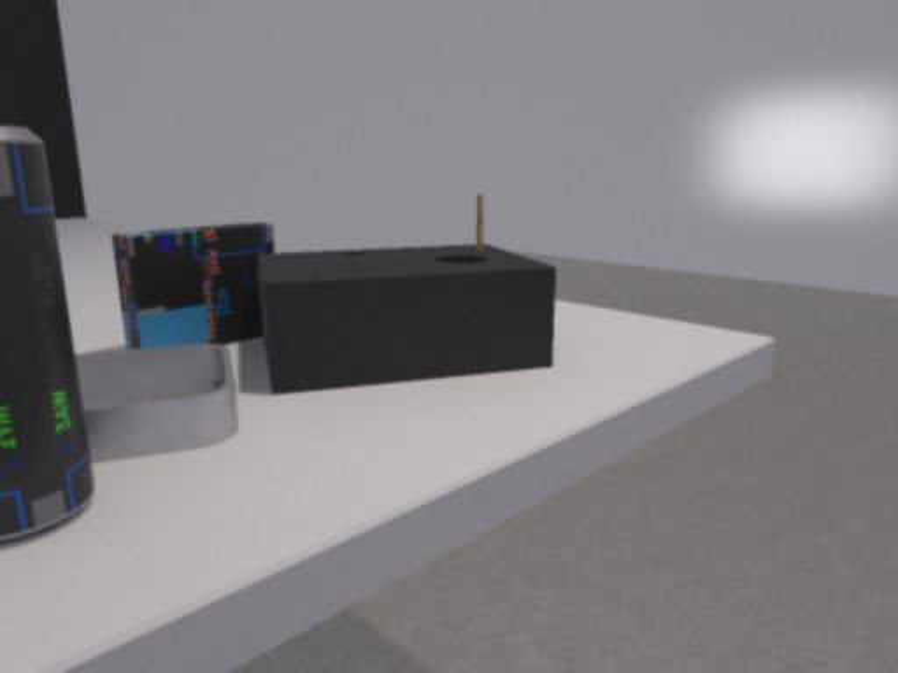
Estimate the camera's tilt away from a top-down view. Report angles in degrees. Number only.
75
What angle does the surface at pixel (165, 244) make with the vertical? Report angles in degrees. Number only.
0
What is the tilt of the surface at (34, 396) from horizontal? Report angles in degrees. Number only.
90
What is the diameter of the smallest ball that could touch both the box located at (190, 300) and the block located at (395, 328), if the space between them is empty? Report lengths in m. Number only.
0.011
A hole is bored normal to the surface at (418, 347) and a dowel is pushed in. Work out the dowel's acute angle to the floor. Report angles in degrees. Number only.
0
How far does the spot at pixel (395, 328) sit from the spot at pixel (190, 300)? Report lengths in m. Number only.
0.154
